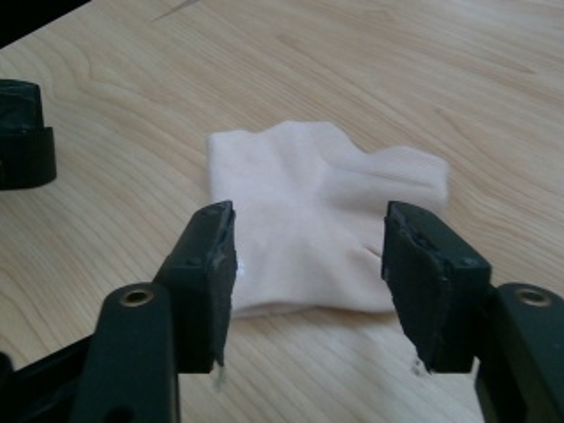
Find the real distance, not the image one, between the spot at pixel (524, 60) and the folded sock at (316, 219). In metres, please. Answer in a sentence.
The 3D distance between the spot at pixel (524, 60) and the folded sock at (316, 219) comes to 0.167 metres.
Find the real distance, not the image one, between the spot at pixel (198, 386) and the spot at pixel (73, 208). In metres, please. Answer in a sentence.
The 3D distance between the spot at pixel (198, 386) and the spot at pixel (73, 208) comes to 0.113 metres.
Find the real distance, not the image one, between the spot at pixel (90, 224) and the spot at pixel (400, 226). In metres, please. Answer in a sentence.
The 3D distance between the spot at pixel (90, 224) and the spot at pixel (400, 226) comes to 0.155 metres.
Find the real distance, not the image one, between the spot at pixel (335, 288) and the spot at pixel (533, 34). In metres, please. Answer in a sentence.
The 3D distance between the spot at pixel (335, 288) and the spot at pixel (533, 34) comes to 0.209 metres.
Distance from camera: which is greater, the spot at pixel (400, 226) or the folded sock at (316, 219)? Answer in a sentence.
In this photo, of the spot at pixel (400, 226) and the folded sock at (316, 219), the more distant one is the folded sock at (316, 219).
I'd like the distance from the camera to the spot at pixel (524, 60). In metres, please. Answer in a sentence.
The depth at the spot at pixel (524, 60) is 0.219 metres.
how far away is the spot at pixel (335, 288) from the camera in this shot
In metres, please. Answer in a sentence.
The distance between the lens and the spot at pixel (335, 288) is 0.142 metres.
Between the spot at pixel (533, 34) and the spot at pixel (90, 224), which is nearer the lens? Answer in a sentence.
Measured from the camera, the closer of the spot at pixel (90, 224) and the spot at pixel (533, 34) is the spot at pixel (90, 224).
